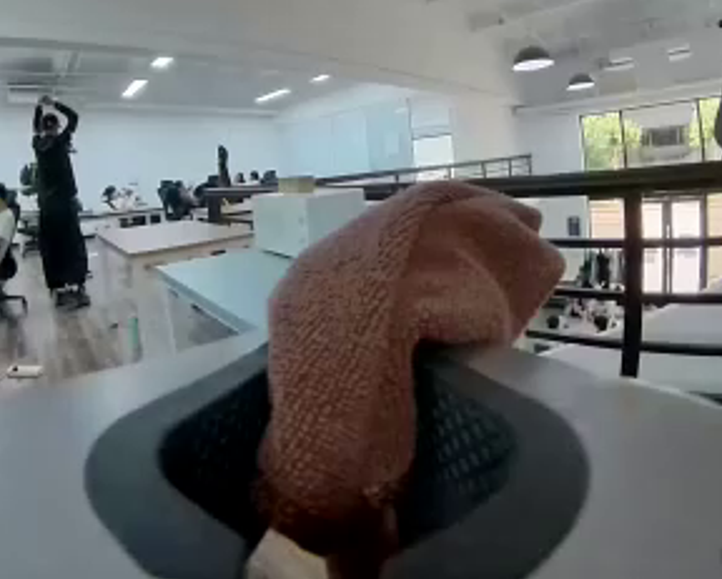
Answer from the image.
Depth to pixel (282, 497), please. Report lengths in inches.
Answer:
3.5 inches
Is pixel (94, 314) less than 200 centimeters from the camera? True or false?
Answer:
false
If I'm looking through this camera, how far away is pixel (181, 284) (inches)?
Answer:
49.6 inches
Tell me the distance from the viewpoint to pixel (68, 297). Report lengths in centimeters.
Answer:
344.9 centimeters
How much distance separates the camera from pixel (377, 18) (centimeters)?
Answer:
373.5 centimeters
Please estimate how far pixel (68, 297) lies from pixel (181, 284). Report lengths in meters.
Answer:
3.228 meters
